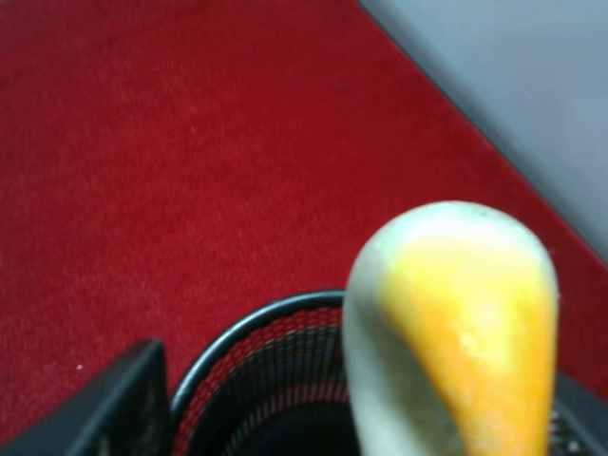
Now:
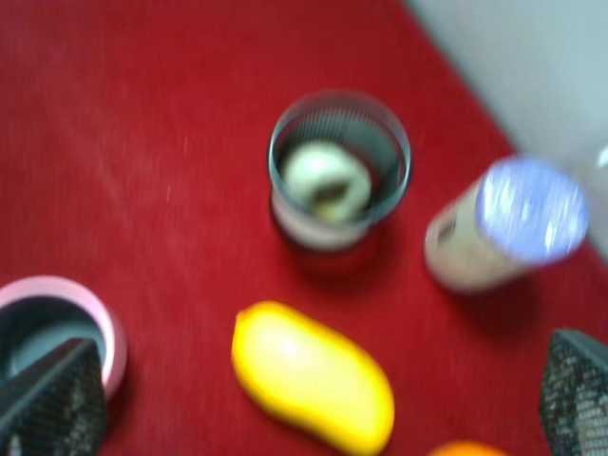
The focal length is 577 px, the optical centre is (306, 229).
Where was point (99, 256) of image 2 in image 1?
out of view
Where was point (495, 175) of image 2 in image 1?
out of view
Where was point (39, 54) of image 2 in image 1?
out of view
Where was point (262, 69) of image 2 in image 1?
[238, 237]
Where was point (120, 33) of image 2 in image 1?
[10, 182]
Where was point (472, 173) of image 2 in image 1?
out of view
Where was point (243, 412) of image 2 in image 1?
out of view
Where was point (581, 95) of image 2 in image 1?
out of view
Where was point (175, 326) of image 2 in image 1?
out of view
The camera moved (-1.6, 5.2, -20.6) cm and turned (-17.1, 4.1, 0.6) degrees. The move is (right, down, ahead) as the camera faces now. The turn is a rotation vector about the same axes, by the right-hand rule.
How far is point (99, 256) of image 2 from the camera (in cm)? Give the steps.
Same point in image 1: out of view, so can't triangulate
Estimated depth: about 41.1 cm
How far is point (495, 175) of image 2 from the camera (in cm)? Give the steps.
Same point in image 1: out of view, so can't triangulate
Estimated depth: about 33.2 cm
